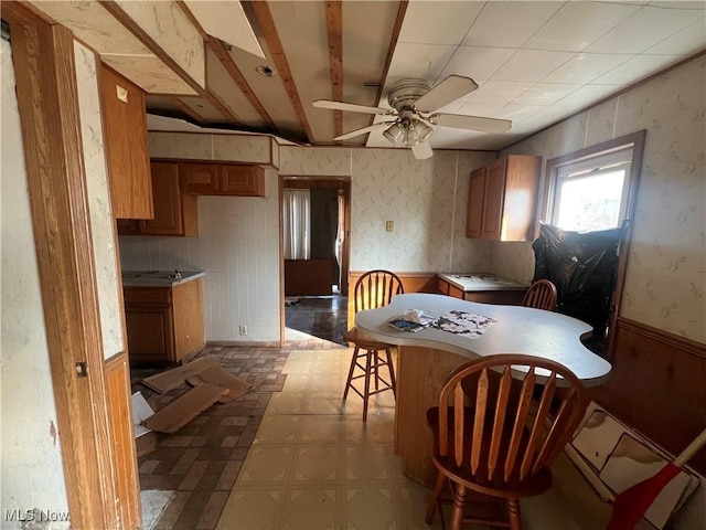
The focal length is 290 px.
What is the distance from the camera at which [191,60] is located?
1.33 metres

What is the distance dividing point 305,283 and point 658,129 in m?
5.37

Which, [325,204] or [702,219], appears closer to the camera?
[702,219]

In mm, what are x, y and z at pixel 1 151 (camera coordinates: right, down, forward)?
(-1133, -365, 947)

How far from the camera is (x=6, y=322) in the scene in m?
1.03

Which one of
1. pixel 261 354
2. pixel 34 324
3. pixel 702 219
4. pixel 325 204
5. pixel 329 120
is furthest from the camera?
pixel 325 204

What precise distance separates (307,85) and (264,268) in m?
2.04

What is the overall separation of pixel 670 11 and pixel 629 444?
6.80 ft

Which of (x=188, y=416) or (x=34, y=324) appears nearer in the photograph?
(x=34, y=324)

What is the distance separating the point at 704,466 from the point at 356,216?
3114 millimetres

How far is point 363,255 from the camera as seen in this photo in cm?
366

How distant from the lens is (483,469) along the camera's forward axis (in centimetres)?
113

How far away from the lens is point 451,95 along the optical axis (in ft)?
4.59

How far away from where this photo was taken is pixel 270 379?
9.10ft

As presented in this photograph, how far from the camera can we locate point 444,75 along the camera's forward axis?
5.71 ft

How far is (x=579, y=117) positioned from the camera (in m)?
2.27

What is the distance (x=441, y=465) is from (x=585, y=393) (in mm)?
584

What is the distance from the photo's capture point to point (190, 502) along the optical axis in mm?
1525

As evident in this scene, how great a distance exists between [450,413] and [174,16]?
2.13 meters

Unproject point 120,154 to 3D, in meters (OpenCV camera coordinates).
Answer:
(-1.02, -0.49, 1.29)

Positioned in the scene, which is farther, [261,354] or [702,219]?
[261,354]

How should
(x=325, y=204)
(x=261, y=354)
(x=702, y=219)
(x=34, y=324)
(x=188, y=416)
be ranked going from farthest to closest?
(x=325, y=204) > (x=261, y=354) > (x=188, y=416) > (x=702, y=219) > (x=34, y=324)

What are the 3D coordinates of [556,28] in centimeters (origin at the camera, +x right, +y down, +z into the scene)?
(91, -106, 131)
